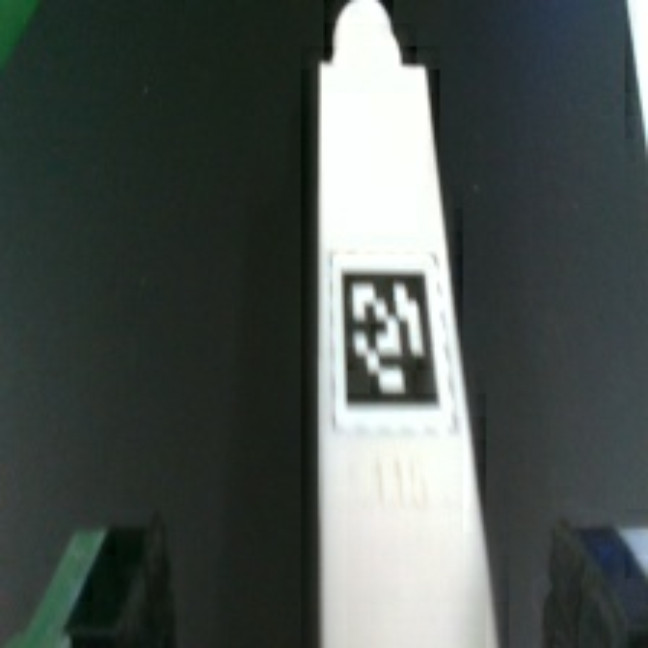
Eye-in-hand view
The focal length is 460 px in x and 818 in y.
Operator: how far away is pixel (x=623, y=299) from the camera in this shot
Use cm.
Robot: The depth is 14.4 centimeters.
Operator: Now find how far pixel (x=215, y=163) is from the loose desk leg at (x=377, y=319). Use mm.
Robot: Roughly 81 millimeters in a straight line.
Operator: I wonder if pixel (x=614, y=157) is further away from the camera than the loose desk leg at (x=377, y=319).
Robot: Yes
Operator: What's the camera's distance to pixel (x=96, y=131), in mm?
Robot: About 160 millimeters from the camera.
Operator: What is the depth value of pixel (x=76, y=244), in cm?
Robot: Around 14.4 centimeters.
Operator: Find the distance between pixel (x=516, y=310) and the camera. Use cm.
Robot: 14.1 centimeters, roughly.
